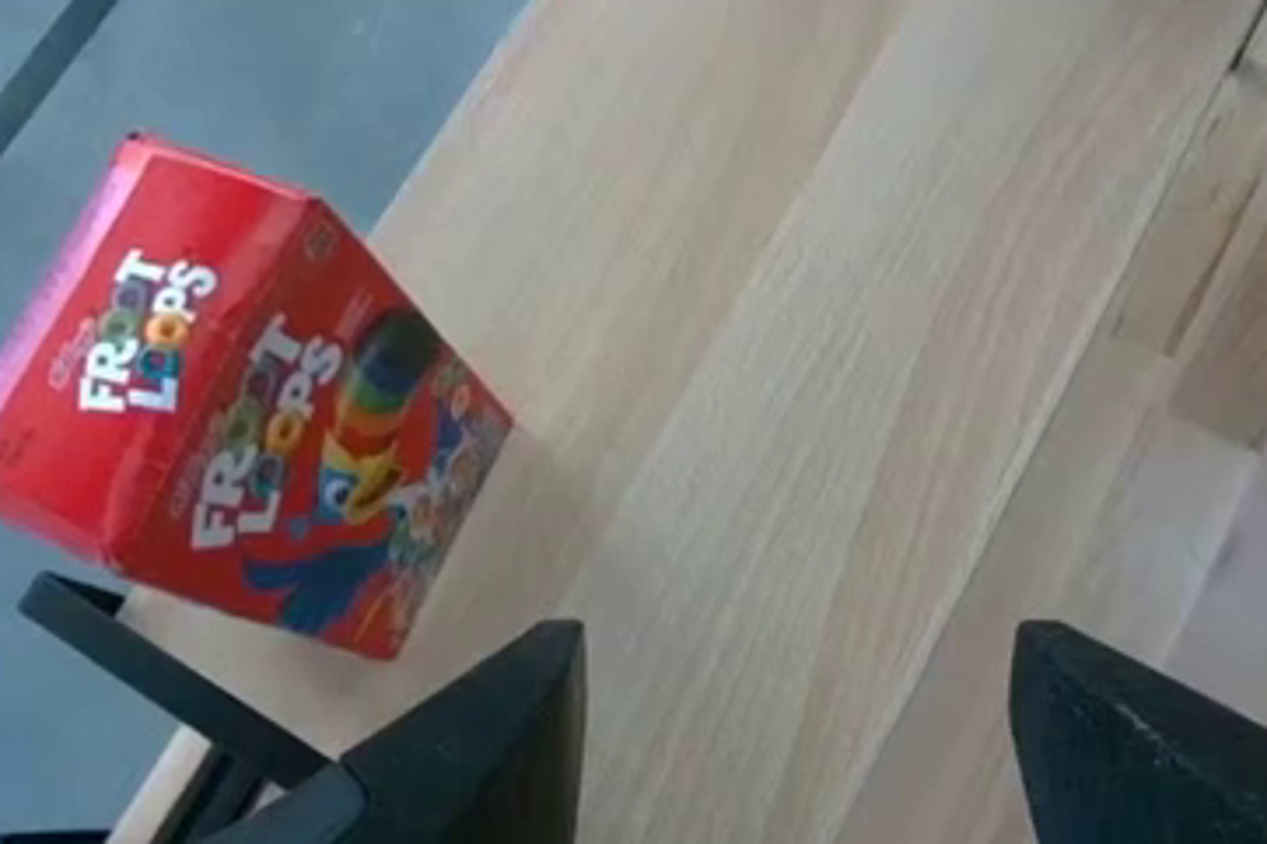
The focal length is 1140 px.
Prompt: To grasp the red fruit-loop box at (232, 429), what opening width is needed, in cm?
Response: About 7.1 centimeters.

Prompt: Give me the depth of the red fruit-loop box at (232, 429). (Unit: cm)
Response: About 19.8 centimeters.

